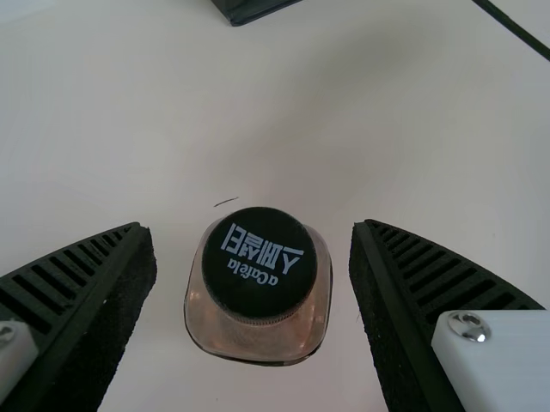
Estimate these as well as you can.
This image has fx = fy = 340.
Check whether the distance from the camera to the surface at (247, 376) exceeds 50 cm. Yes or no? -> No
Could you estimate how far the surface at (110, 272) is from the camera in cm? A rough figure will do. -> Estimated at 9 cm.
Depth comparison between the surface at (27, 348) and the surface at (114, 26): which is farther? -> The surface at (114, 26) is farther.
Is the surface at (419, 60) nearer the camera than the surface at (116, 138), or is it the reverse? -> The surface at (116, 138) is closest.
